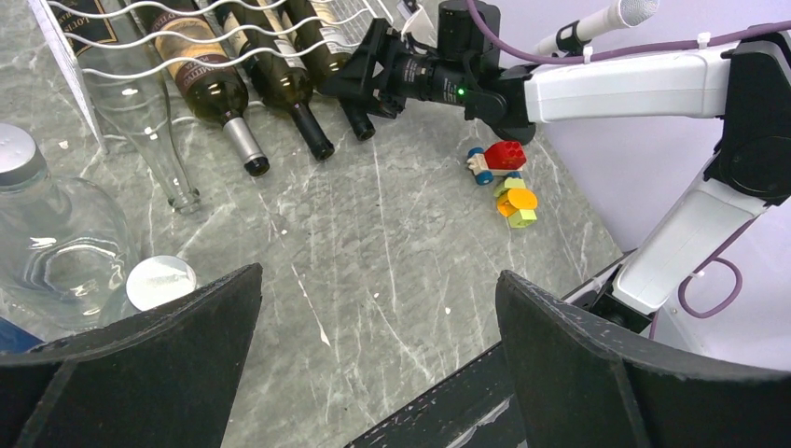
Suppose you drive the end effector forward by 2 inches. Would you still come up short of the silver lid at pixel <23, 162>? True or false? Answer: True.
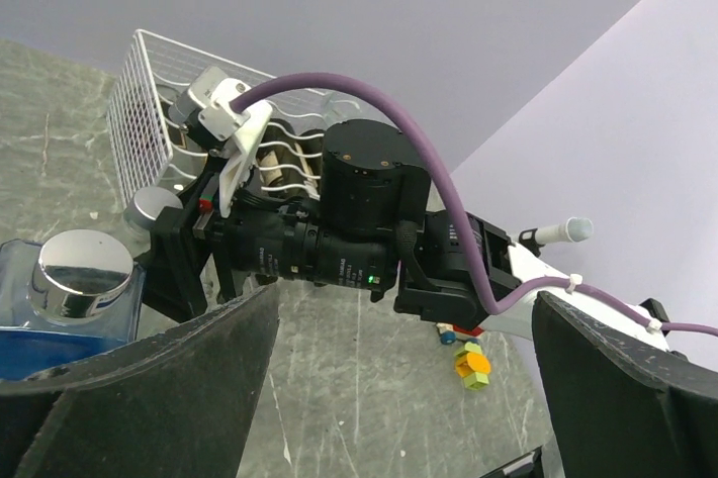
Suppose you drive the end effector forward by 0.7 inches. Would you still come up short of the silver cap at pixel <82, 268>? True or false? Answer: True.
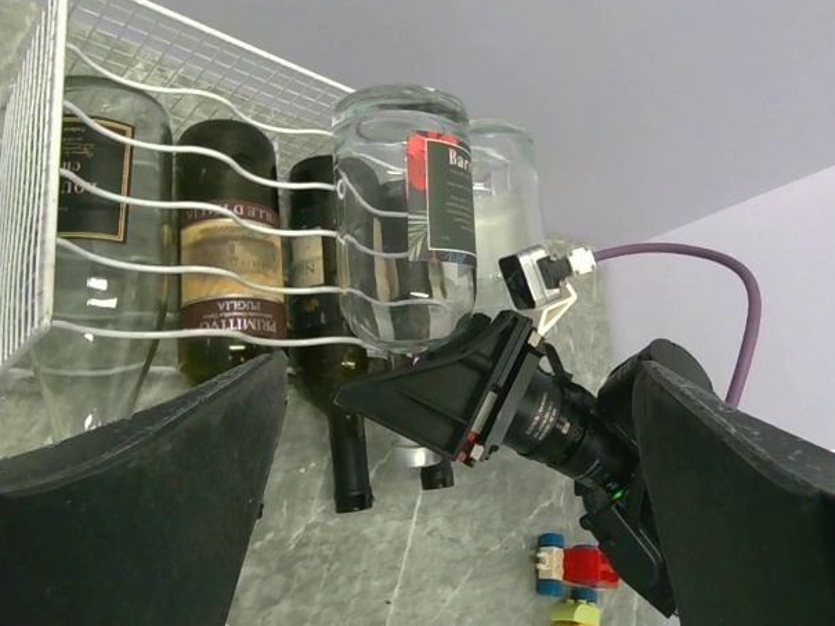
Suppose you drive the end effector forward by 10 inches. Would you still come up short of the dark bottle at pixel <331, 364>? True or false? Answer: False.
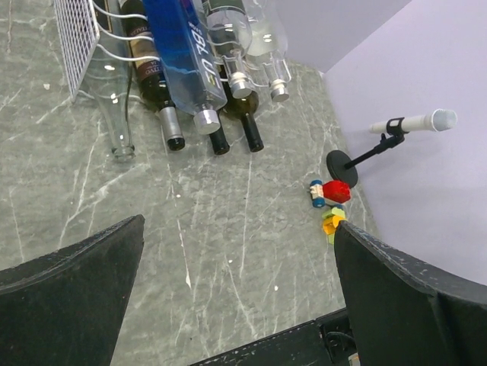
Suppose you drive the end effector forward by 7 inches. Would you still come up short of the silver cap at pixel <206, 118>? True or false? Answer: True.
